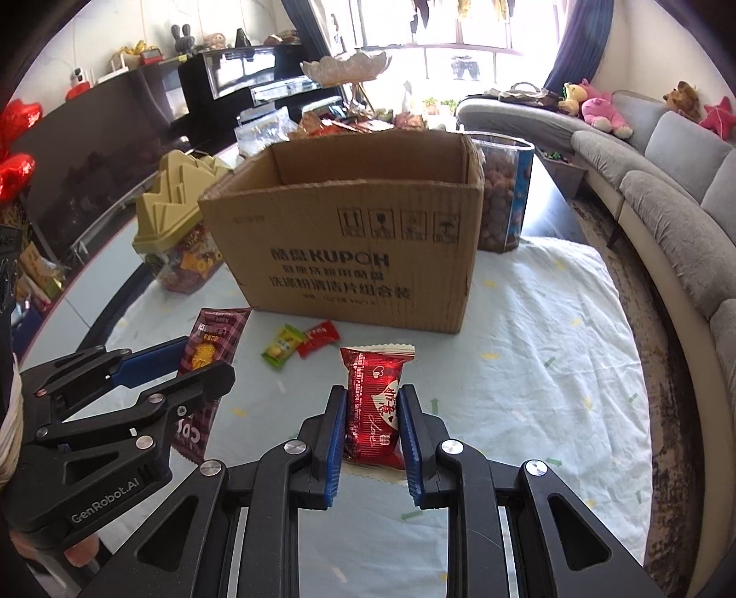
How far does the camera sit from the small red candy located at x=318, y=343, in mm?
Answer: 260 millimeters
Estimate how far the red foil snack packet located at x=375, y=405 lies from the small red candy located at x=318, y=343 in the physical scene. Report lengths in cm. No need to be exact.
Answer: 17 centimeters
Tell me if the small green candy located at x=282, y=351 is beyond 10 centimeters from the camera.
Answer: yes
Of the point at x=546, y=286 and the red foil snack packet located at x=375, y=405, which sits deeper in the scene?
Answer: the point at x=546, y=286
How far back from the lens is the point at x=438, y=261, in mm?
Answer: 194 millimeters
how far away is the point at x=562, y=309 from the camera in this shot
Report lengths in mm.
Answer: 261 millimeters
